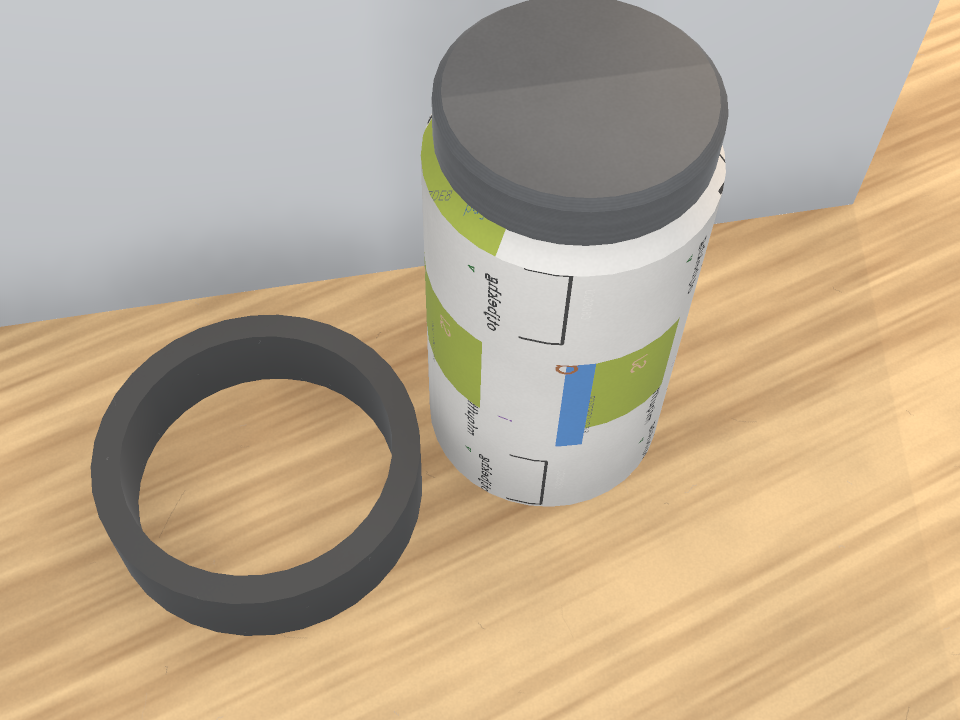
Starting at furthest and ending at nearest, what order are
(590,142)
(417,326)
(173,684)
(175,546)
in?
(417,326) → (175,546) → (173,684) → (590,142)

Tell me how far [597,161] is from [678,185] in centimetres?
1.7

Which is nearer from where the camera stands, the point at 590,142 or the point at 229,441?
the point at 590,142

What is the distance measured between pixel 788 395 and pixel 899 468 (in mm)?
40

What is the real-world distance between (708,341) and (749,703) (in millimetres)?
117

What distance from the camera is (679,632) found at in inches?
13.36

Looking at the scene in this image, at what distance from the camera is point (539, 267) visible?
259mm

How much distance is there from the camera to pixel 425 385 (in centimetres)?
38.2

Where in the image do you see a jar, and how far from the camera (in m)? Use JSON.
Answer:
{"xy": [564, 239], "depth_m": 0.253}

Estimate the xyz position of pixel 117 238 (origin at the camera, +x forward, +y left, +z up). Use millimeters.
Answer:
(366, 109, 37)

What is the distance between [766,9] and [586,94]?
105 millimetres

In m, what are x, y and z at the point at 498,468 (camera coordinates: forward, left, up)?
(0.340, -0.005, -0.030)

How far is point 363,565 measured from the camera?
327mm

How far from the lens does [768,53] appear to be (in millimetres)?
353

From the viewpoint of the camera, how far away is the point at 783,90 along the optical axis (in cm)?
36.8

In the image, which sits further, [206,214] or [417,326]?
[417,326]

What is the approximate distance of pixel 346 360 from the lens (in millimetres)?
358

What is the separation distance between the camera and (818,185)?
1.350 feet
